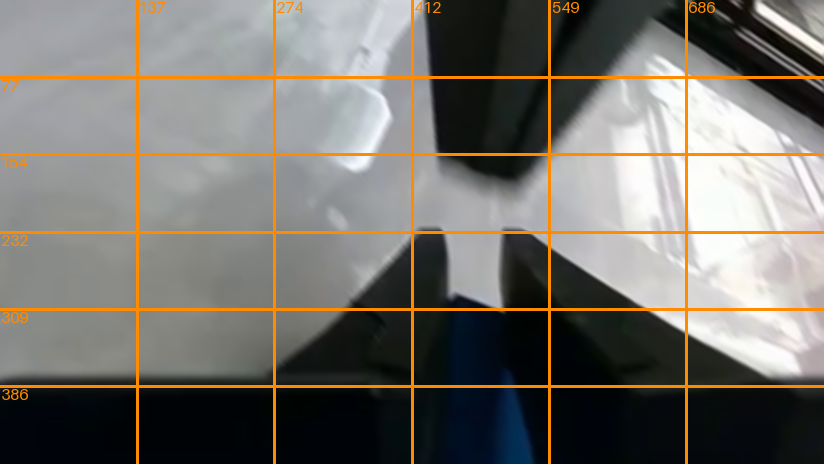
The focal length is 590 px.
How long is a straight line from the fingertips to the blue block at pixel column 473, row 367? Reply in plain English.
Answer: The gap is 2.2 cm.
